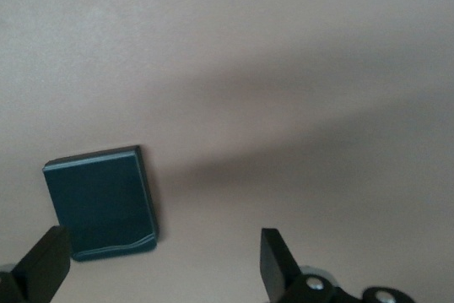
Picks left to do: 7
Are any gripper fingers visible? Yes, black gripper fingers show at the bottom edge.
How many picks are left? 7 picks
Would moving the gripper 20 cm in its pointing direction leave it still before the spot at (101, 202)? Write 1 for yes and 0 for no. 0
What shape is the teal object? Nearly square
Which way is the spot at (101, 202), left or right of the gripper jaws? left
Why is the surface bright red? It isn't; it's greyish beige
